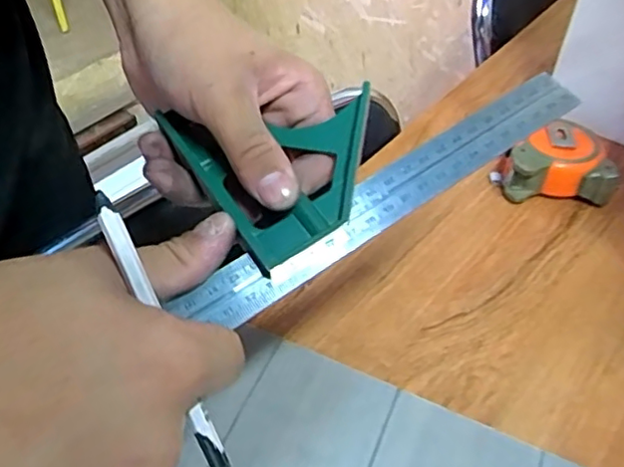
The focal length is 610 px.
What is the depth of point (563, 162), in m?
0.530
